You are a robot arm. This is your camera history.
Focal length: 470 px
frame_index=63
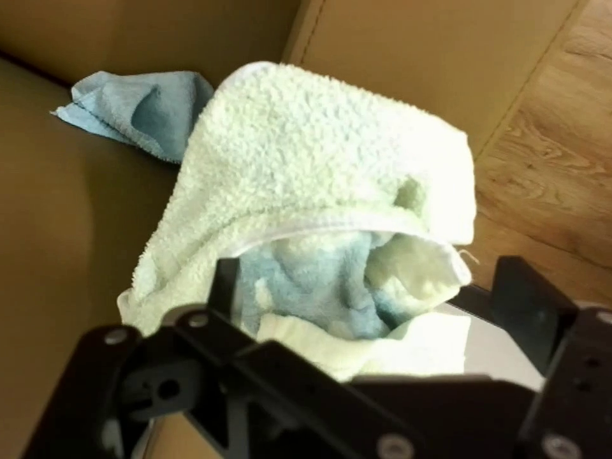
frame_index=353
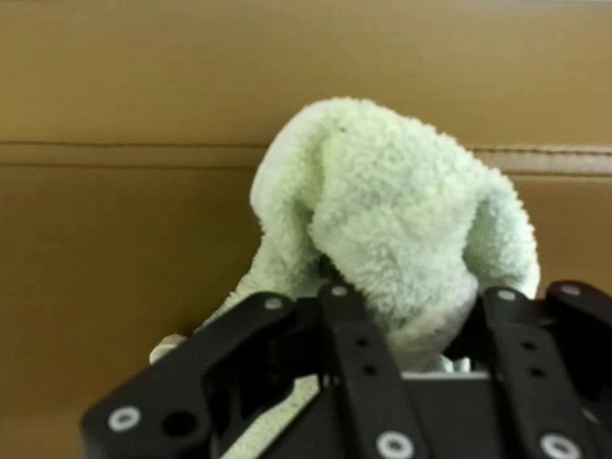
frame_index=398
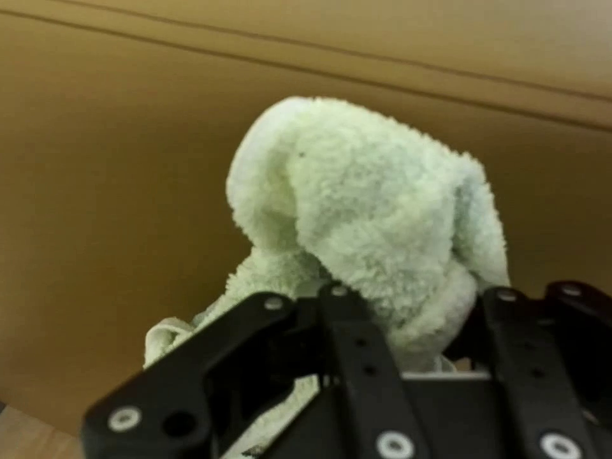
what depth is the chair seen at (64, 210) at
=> 22.2 cm
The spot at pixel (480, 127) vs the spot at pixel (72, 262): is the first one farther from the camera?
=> nope
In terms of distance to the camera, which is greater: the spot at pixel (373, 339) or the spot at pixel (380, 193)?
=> the spot at pixel (380, 193)
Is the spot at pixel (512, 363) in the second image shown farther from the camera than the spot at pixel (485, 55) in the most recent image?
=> nope
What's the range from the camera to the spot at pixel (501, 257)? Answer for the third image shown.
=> 14.1 cm
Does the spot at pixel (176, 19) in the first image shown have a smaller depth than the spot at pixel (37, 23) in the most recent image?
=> nope
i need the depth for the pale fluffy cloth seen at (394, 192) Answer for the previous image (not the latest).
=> 12.6 cm
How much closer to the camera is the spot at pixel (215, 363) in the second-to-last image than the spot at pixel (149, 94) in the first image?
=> 35.3 cm
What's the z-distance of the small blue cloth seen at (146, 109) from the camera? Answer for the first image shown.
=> 45.0 cm
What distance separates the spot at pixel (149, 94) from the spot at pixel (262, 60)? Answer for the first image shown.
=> 11.6 cm
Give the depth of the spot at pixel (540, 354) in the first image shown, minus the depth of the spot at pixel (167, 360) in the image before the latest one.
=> 3.4 cm
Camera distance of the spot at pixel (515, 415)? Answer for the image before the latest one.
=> 8.0 cm
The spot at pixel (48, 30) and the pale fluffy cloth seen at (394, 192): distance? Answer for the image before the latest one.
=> 12.3 cm
